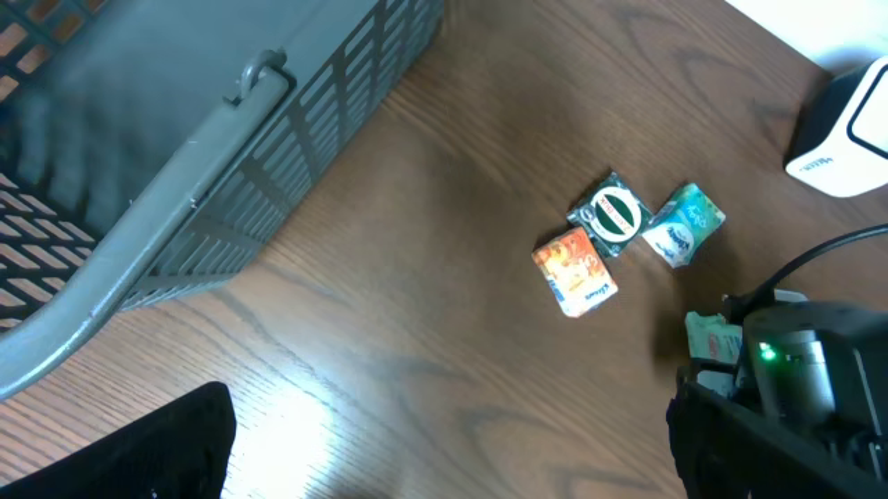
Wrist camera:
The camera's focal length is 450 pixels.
Question: Is the basket at (x=232, y=150) or is the package at (x=569, y=262) the farther one from the camera?
A. the basket B. the package
Answer: B. the package

Question: From this photo, how wide is the package at (x=569, y=262)?
A. 5.5cm B. 2.6cm
Answer: A. 5.5cm

